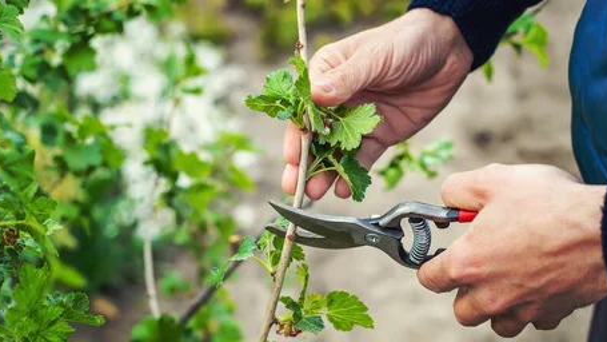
By my estimate, the pruning shears at (x=374, y=230) are 31.1 in from the camera.
The camera sees the point at (x=536, y=233) at a depth of 28.4 in.
distance from the point at (x=3, y=263) to the pruning shears at (x=374, y=230) is roughly 9.0 in
The point at (x=3, y=263) is at a depth of 28.9 in.
The z-distance from the camera to the point at (x=606, y=223) is 27.9 in.
Looking through the camera, the point at (x=531, y=182) is about 29.1 in away.
